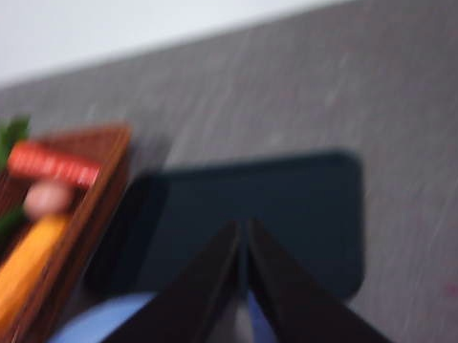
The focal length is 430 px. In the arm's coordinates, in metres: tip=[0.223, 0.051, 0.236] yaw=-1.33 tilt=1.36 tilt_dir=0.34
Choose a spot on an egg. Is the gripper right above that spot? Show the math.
Egg: at (49, 196)
Going straight down, the gripper lands: below the picture
Gap right in the picture ~ -0.291 m
Gap up in the picture ~ 0.269 m
Picture right, in the arm's axes = (cos(yaw), sin(yaw)) = (cos(-1.33), sin(-1.33)) = (0.238, -0.971)
Picture up, in the arm's axes = (-sin(yaw), cos(yaw)) = (0.971, 0.238)
Move = gap right * picture right + gap up * picture up = -0.291 * (0.238, -0.971) + 0.269 * (0.971, 0.238) = (0.192, 0.347) m
New position = tip + move = (0.223, 0.051) + (0.192, 0.347) = (0.415, 0.398) m
Distance to move = sqrt(0.192**2 + 0.347**2) = 0.397 m
Lined up (within 0.02 m)? 0.397 >= 0.02, so no
